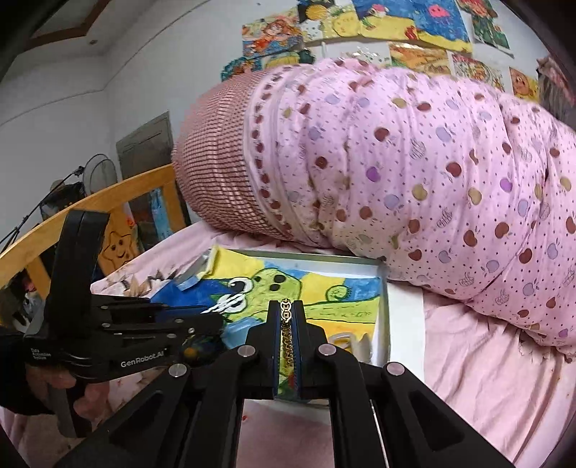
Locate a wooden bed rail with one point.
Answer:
[90,202]

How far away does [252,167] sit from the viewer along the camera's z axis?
13.70 inches

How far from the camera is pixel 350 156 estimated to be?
10.13 inches

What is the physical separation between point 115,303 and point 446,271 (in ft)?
1.254

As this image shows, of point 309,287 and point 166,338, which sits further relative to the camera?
point 309,287

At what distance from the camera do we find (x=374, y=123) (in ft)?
0.737

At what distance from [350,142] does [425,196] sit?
116mm

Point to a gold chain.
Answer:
(286,335)

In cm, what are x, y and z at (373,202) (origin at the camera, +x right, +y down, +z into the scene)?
(11.5, -6.2, 26.5)

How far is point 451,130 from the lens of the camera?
0.578 ft

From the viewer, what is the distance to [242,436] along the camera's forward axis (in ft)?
0.562

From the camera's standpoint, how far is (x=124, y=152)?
4.674ft

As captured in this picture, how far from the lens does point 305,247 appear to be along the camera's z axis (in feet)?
1.538

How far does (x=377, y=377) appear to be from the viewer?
6.2 centimetres

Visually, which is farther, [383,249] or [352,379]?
[383,249]

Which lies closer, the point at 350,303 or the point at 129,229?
the point at 350,303

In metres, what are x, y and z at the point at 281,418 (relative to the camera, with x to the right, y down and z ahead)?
(-0.003, 0.183, 0.192)

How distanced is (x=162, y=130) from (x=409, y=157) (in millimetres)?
1517

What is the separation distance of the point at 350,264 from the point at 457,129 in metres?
0.275
